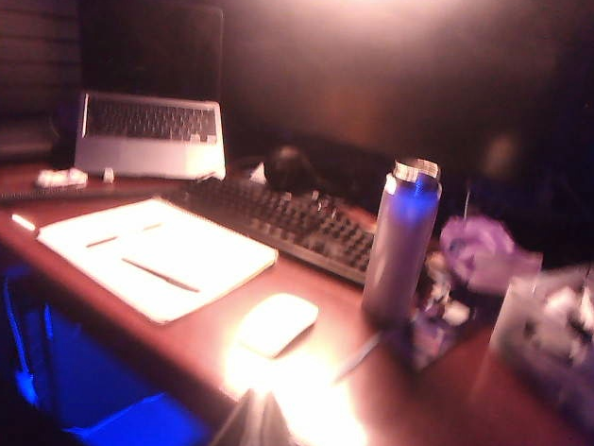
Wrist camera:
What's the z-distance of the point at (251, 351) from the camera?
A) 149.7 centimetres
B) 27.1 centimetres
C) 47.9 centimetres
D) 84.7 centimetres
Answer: C
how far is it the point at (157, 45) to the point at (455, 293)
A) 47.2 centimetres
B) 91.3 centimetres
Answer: B
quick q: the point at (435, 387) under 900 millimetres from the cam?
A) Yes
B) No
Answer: A
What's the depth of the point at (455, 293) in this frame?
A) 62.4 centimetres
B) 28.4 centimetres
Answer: A
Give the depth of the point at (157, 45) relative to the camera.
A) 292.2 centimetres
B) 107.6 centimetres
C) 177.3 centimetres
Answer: B
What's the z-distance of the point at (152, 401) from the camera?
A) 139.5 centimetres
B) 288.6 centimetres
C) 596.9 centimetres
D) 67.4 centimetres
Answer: A
